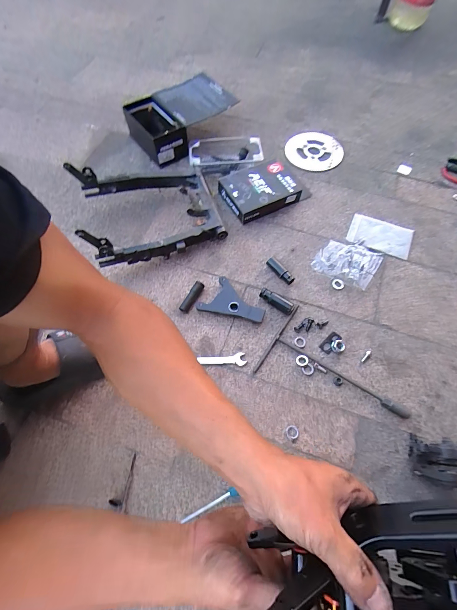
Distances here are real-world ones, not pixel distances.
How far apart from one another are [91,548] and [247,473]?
16.7 centimetres

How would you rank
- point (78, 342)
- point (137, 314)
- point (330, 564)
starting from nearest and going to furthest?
point (330, 564) → point (137, 314) → point (78, 342)

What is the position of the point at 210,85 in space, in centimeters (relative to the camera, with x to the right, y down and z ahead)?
(-5.1, -61.6, 79.9)

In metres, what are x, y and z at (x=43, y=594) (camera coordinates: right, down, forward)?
(-0.149, 0.234, 0.231)

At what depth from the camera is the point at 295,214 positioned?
2.482 feet

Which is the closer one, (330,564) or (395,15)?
(330,564)

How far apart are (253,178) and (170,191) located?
0.730 ft

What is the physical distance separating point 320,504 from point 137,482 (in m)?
0.396

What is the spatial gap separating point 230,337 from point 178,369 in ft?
1.159

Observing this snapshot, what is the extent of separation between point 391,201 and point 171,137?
0.621 metres

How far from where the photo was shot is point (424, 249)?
2.333 feet

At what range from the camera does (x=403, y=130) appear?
902 millimetres

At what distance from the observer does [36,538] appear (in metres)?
0.255

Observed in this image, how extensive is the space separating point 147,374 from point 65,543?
0.168 metres

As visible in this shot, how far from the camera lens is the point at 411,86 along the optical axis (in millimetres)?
1028

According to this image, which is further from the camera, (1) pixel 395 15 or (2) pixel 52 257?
(1) pixel 395 15

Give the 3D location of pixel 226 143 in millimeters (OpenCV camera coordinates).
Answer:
(-5, -445, 786)

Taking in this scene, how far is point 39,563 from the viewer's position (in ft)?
0.795

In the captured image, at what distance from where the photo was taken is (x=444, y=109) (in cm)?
93.5

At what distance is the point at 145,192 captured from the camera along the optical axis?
752 millimetres

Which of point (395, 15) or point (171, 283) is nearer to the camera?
point (171, 283)

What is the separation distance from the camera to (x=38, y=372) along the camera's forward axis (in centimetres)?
49.2

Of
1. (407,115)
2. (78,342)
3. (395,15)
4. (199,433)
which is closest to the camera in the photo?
(199,433)
